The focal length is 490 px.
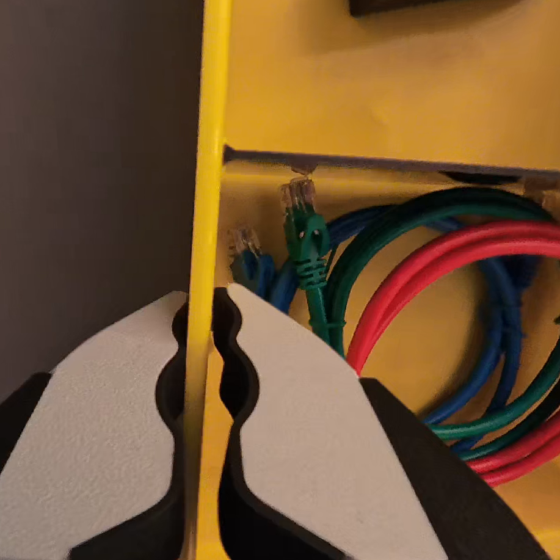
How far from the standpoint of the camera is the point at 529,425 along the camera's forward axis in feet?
0.733

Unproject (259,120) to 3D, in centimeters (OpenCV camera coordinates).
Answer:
(-1.0, -5.9, 19.5)

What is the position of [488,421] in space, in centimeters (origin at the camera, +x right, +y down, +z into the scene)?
(8.6, 6.1, 21.8)

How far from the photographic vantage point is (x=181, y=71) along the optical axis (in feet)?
0.615

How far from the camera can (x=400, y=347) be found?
0.229 meters

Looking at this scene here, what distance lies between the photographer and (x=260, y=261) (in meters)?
0.195

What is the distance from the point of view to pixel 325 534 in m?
0.065

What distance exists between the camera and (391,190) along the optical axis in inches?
8.20

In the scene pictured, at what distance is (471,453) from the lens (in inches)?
8.64

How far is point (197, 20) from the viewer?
0.612 feet

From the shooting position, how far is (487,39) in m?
0.211

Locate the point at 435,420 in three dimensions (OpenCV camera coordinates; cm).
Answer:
(6.8, 6.5, 22.9)
